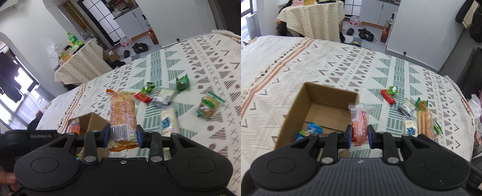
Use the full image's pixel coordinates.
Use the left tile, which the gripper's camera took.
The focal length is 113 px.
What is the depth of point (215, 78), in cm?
25.5
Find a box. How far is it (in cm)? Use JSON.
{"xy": [91, 122], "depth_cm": 29.9}
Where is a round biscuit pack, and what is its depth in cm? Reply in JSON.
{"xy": [208, 106], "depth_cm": 20.8}
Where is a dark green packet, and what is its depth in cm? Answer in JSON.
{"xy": [182, 83], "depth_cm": 30.4}
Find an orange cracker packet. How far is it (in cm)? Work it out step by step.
Position in the image: (123, 111)
Edges: (110, 120), (136, 119)
Size in the image = sqrt((136 - 110)^2 + (120 - 119)^2) = 26 px
Real size: about 3.2 cm
Depth = focal length * real size / size in the image = 113 * 3.2 / 26 = 13.9 cm
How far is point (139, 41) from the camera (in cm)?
223.1
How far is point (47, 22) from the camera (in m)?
1.216
